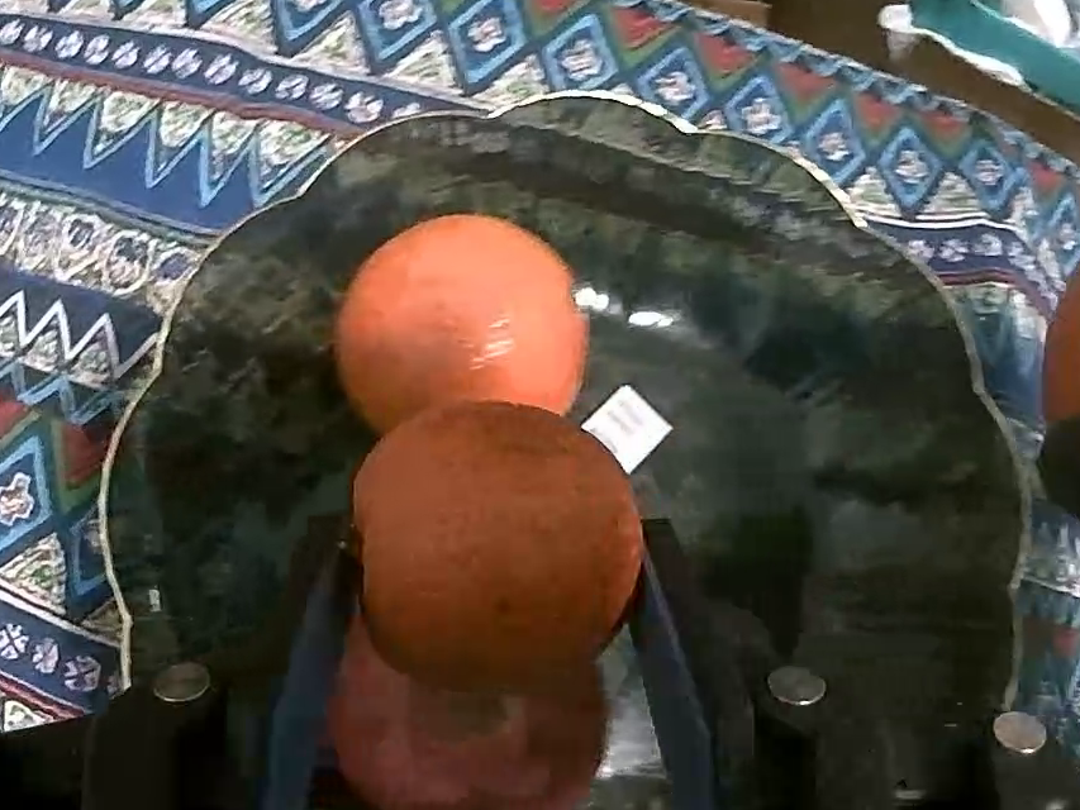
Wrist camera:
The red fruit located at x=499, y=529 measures 3.9 cm across.
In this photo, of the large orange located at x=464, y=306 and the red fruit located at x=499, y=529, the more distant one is the large orange.
